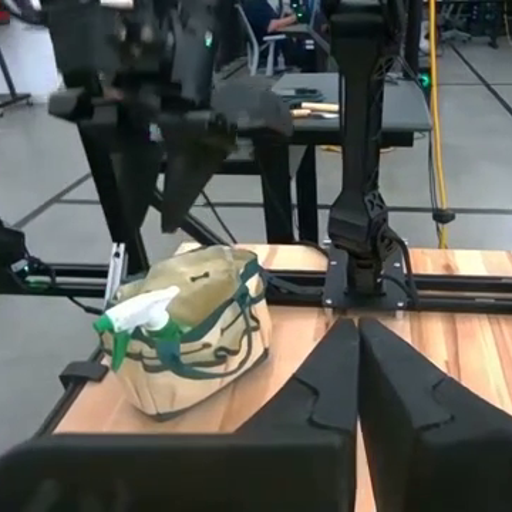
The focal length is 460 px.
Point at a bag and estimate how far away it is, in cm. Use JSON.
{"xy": [172, 374], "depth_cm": 49.7}
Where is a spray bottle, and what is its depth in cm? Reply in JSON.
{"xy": [141, 312], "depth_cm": 47.3}
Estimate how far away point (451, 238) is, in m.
2.65
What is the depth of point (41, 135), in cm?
456.0
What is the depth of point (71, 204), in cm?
316.5
